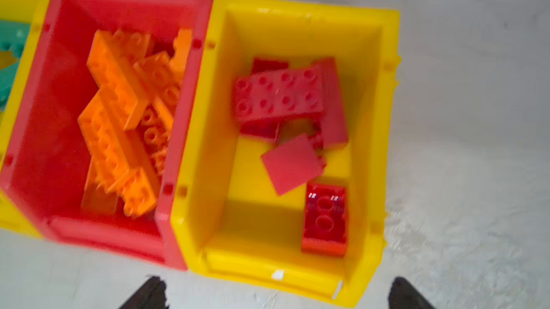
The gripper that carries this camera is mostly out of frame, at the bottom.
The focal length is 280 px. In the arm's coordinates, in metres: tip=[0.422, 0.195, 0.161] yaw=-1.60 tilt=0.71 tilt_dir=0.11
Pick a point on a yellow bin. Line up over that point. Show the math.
Yellow bin: at (237, 226)
Going straight down, the gripper lands at: (291, 257)
Error right in the image: about -0.047 m
Error up in the image: about 0.019 m
Image right, in the arm's axes = (cos(yaw), sin(yaw)) = (cos(-1.60), sin(-1.60)) = (-0.029, -1.000)
Image up, in the arm's axes = (-sin(yaw), cos(yaw)) = (1.000, -0.029)
Move = error right * image right + error up * image up = -0.047 * (-0.029, -1.000) + 0.019 * (1.000, -0.029) = (0.020, 0.046) m
Target = tip + move = (0.422, 0.195) + (0.020, 0.046) = (0.442, 0.241) m
Length of the move = sqrt(0.020^2 + 0.046^2) = 0.050 m
Lined up already (within 0.02 m)? 0.050 >= 0.02, so no
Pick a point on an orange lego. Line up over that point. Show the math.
Orange lego: at (109, 64)
Going straight down, the gripper lands at: (291, 257)
Error right in the image: about -0.129 m
Error up in the image: about 0.128 m
Image right, in the arm's axes = (cos(yaw), sin(yaw)) = (cos(-1.60), sin(-1.60)) = (-0.029, -1.000)
Image up, in the arm's axes = (-sin(yaw), cos(yaw)) = (1.000, -0.029)
Move = error right * image right + error up * image up = -0.129 * (-0.029, -1.000) + 0.128 * (1.000, -0.029) = (0.132, 0.125) m
Target = tip + move = (0.422, 0.195) + (0.132, 0.125) = (0.554, 0.320) m
Length of the move = sqrt(0.132^2 + 0.125^2) = 0.182 m
Lined up already (within 0.02 m)? 0.182 >= 0.02, so no
